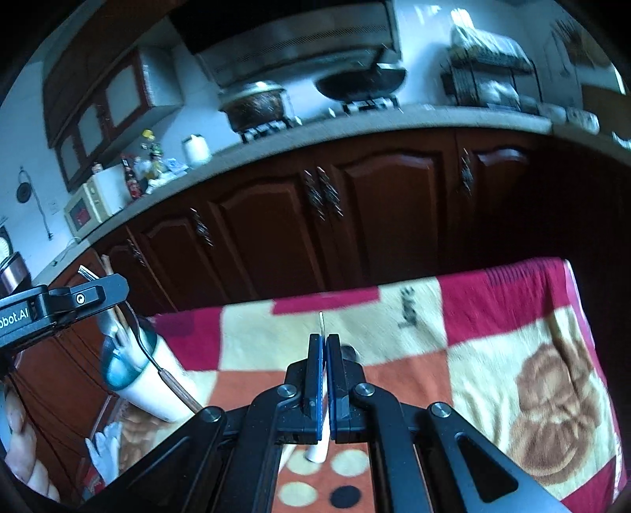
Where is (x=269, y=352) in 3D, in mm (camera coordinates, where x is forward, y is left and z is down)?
(346, 71, 106)

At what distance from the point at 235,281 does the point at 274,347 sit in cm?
59.1

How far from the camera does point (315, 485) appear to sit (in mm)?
190

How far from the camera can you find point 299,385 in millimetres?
88

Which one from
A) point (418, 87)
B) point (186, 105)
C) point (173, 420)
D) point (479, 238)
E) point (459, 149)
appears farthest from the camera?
point (186, 105)

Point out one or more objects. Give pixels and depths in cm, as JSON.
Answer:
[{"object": "white-handled utensil", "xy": [317, 453], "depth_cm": 21.8}]

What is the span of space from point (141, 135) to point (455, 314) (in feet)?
5.70

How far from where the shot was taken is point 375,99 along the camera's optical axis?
2.092 ft

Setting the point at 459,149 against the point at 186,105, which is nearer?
the point at 459,149

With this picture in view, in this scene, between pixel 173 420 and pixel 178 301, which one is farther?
pixel 178 301

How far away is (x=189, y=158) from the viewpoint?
0.74 metres

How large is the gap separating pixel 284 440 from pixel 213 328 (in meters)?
0.36

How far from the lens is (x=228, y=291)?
35.89 inches

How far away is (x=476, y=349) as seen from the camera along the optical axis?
0.840 feet

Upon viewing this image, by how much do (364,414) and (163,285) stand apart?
44.11 inches

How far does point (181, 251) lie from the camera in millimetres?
815

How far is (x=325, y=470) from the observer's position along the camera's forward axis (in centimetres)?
20.2

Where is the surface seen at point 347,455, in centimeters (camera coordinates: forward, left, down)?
(21.2, -3.1, 18.9)
